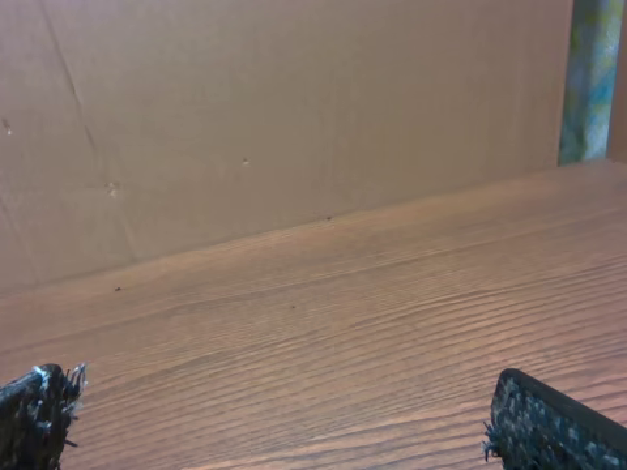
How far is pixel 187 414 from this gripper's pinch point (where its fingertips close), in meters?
0.289

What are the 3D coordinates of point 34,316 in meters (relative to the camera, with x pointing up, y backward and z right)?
(-0.107, -0.529, -0.364)

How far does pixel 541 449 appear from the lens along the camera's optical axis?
82mm

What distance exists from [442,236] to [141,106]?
426 millimetres

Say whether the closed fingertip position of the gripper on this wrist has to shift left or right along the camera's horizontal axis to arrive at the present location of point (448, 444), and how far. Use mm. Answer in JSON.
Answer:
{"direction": "right", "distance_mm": 95}

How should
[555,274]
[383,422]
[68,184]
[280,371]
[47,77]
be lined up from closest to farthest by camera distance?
[383,422] < [280,371] < [555,274] < [47,77] < [68,184]

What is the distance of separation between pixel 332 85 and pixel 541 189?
331 mm

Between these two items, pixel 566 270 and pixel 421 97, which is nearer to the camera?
pixel 566 270

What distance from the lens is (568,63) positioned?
625mm

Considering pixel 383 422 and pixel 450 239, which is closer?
pixel 383 422

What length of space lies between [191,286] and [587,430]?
0.505 meters

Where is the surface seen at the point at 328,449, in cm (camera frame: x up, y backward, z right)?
(-15.0, -29.6, 1.0)

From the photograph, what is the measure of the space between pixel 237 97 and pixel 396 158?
247 mm

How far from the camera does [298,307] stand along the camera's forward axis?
0.453 metres

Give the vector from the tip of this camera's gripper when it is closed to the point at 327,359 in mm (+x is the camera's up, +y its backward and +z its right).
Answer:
(-76, -281, 17)

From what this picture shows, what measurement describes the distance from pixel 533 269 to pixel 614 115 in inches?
14.68

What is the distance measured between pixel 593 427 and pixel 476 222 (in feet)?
1.703

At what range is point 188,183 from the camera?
598 mm

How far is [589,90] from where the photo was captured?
2.125 ft

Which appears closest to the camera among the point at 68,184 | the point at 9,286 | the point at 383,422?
the point at 383,422

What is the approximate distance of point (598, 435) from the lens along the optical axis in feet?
0.224

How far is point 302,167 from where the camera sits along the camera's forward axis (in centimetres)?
61.8

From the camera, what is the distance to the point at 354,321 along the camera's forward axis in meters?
0.418

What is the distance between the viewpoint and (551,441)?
7.9cm

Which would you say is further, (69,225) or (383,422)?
(69,225)

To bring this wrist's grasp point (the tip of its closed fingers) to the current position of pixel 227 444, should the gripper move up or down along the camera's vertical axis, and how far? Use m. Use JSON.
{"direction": "down", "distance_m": 0.121}

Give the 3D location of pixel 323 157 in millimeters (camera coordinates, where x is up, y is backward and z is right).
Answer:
(113, -617, 13)
